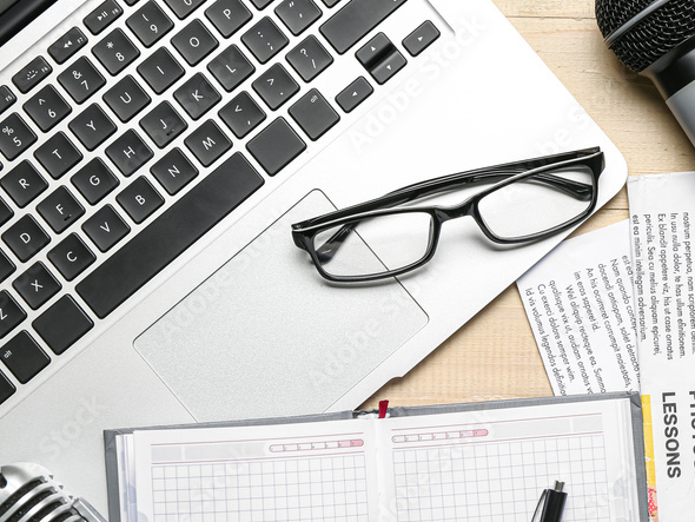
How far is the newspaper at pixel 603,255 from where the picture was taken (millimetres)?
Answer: 466
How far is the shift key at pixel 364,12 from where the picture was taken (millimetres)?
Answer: 437
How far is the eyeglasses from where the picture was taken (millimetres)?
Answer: 449
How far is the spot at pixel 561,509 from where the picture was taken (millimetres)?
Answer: 456
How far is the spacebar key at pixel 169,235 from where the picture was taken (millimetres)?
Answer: 434
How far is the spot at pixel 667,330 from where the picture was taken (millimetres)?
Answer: 465
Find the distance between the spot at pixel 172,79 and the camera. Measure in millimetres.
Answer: 434
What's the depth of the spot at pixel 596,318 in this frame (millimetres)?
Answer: 465
